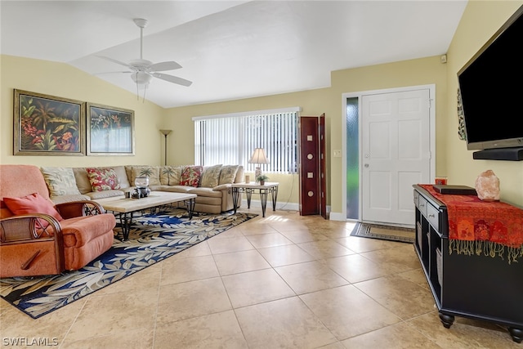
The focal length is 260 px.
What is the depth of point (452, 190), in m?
1.963
